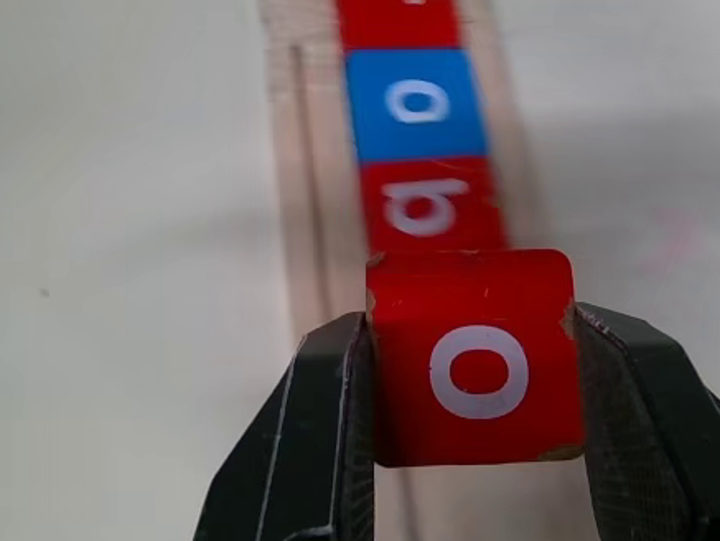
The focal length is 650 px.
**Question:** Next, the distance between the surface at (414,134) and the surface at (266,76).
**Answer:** 4.1 cm

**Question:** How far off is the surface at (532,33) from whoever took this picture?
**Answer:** 17.5 cm

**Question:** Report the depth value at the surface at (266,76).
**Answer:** 16.3 cm

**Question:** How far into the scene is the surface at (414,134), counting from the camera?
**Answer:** 15.0 cm

